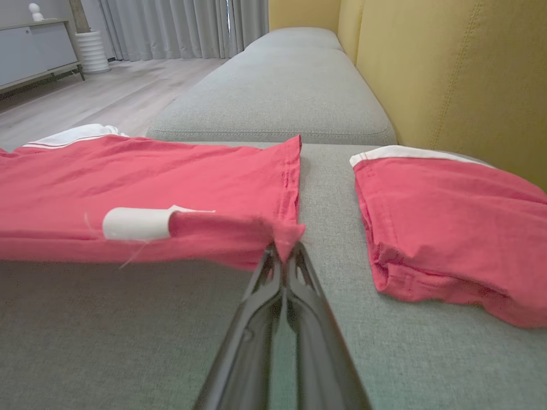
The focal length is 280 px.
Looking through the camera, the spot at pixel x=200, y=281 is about 20 cm away.
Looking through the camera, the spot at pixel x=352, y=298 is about 19 cm away.
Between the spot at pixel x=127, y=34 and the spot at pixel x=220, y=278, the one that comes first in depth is the spot at pixel x=220, y=278.
